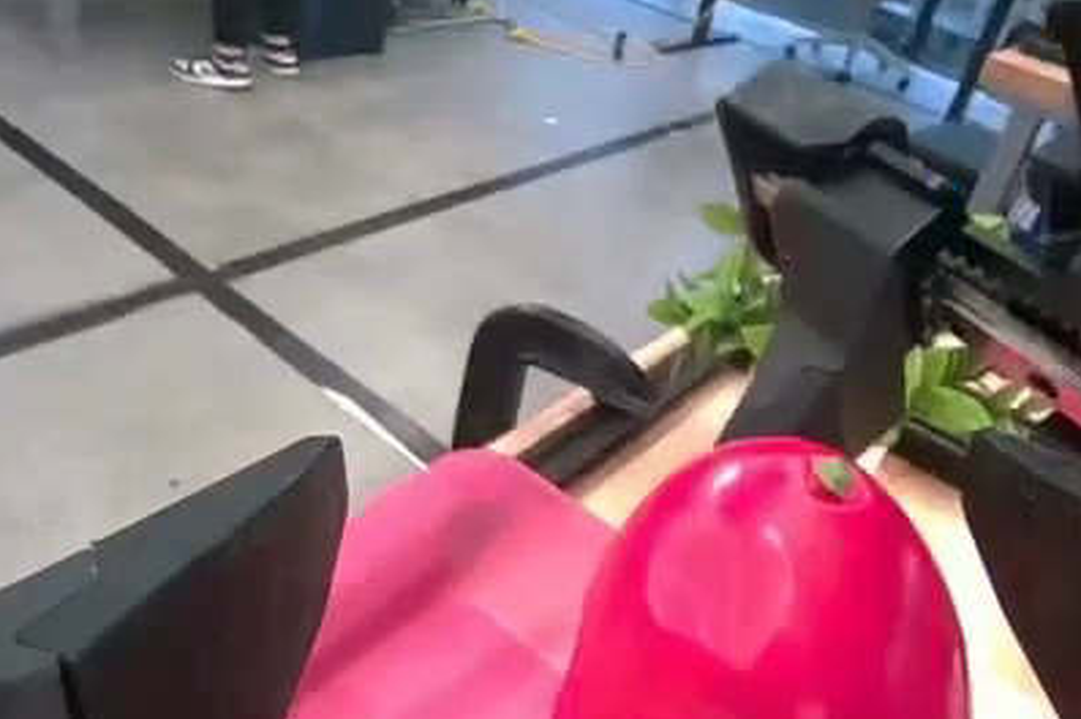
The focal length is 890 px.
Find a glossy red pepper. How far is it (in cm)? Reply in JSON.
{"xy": [766, 682], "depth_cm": 10.1}
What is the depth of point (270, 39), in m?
3.17
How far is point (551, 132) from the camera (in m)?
3.21
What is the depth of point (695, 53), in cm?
441.8
